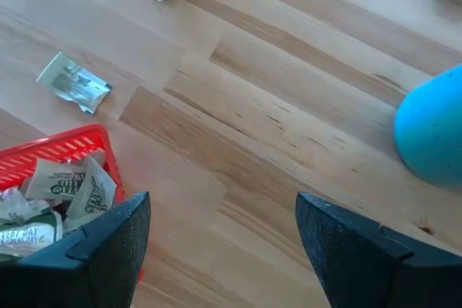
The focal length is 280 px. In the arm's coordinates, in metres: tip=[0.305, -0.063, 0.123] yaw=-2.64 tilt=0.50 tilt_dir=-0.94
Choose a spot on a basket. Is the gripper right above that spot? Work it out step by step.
Basket: pixel (6, 166)
Going straight down, the gripper lands at: (224, 197)
Gap right in the picture ≈ -0.167 m
Gap up in the picture ≈ 0.023 m
Picture right, in the arm's axes = (cos(yaw), sin(yaw)) = (cos(-2.64), sin(-2.64)) = (-0.877, -0.481)
Picture up, in the arm's axes = (-sin(yaw), cos(yaw)) = (0.481, -0.877)
Move = gap right * picture right + gap up * picture up = -0.167 * (-0.877, -0.481) + 0.023 * (0.481, -0.877) = (0.158, 0.060) m
New position = tip + move = (0.305, -0.063) + (0.158, 0.060) = (0.463, -0.003) m
Distance to move = sqrt(0.158^2 + 0.060^2) = 0.169 m
Lined up (within 0.02 m)? 0.169 >= 0.02, so no
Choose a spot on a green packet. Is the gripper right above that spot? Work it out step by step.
Green packet: pixel (14, 239)
Going straight down, the gripper lands at: (224, 197)
Gap right in the picture ≈ -0.151 m
Gap up in the picture ≈ -0.030 m
Picture right, in the arm's axes = (cos(yaw), sin(yaw)) = (cos(-2.64), sin(-2.64)) = (-0.877, -0.481)
Picture up, in the arm's axes = (-sin(yaw), cos(yaw)) = (0.481, -0.877)
Move = gap right * picture right + gap up * picture up = -0.151 * (-0.877, -0.481) + (-0.030) * (0.481, -0.877) = (0.118, 0.099) m
New position = tip + move = (0.305, -0.063) + (0.118, 0.099) = (0.423, 0.036) m
Distance to move = sqrt(0.118^2 + 0.099^2) = 0.154 m
Lined up (within 0.02 m)? 0.154 >= 0.02, so no
